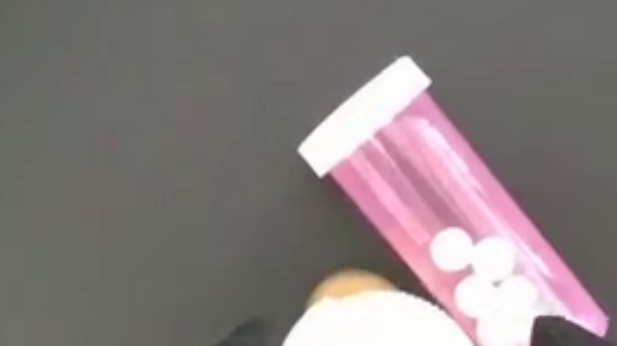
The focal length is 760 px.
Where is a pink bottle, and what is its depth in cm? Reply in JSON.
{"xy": [386, 146], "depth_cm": 13.5}
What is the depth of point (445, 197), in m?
0.136
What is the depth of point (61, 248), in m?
0.159
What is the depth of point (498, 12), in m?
0.156
